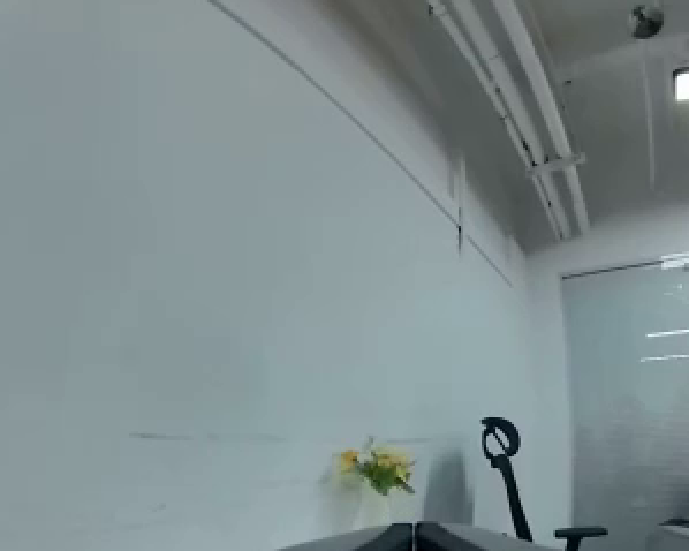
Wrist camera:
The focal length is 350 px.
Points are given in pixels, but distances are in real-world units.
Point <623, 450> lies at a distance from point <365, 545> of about 2.70 m.
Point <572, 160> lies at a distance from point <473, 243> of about 0.82 m.
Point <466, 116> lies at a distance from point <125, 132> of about 2.20 m.
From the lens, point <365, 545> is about 0.08 m away.
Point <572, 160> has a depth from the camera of 1.80 m.
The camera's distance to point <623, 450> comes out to 1.68 m.
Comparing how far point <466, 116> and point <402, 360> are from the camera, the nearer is point <402, 360>.
